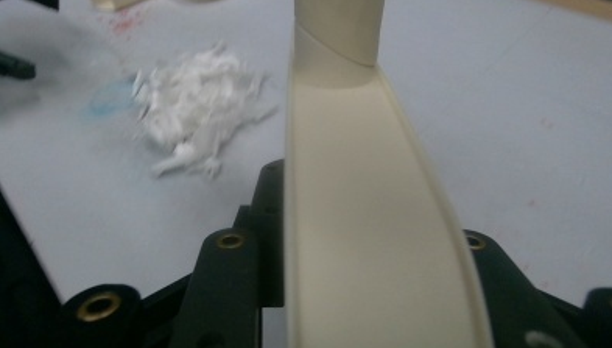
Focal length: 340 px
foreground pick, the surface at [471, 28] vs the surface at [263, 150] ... The surface at [263, 150]
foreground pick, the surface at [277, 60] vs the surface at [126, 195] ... The surface at [126, 195]
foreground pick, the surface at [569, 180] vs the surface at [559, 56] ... The surface at [569, 180]
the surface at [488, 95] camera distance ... 27.5 cm
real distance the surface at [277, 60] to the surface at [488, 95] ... 18.4 cm
